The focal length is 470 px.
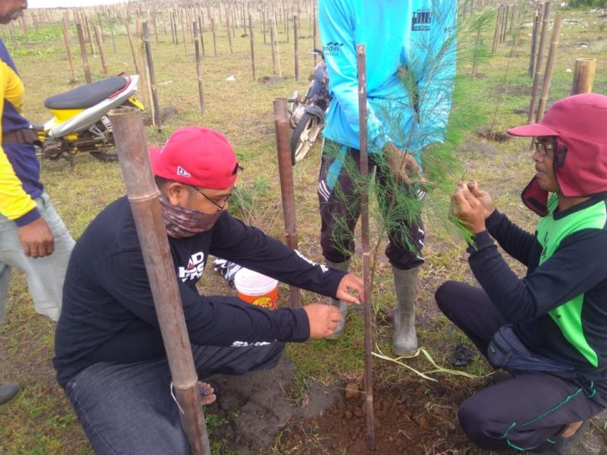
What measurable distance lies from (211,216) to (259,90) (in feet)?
26.2

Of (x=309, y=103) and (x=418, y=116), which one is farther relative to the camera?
(x=309, y=103)

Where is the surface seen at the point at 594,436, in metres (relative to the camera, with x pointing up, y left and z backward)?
(-0.89, -1.24, -1.97)

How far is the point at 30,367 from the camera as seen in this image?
2516mm

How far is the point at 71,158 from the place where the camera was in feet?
18.4

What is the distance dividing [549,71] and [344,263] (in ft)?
12.4

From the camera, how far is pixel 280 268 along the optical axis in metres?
2.11

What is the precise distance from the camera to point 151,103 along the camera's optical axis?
22.5ft

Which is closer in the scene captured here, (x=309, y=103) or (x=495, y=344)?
(x=495, y=344)

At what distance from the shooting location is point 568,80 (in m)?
8.06

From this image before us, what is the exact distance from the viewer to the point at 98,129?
18.3 ft

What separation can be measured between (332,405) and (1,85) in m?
1.99

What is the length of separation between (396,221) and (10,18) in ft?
6.36

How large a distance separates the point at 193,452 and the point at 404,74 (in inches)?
60.5

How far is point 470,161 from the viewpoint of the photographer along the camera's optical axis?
5.08m

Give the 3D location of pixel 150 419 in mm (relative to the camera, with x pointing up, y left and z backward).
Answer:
(-705, 562, -1716)

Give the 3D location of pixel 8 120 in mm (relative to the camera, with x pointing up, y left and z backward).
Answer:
(477, 1310, -2089)

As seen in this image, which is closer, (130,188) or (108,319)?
(130,188)

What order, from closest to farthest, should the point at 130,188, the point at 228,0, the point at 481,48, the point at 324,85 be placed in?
the point at 130,188, the point at 481,48, the point at 324,85, the point at 228,0

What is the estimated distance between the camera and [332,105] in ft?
7.07

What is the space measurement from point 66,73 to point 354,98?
11643mm

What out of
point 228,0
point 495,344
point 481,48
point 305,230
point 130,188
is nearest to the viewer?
point 130,188

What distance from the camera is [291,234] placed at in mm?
2296
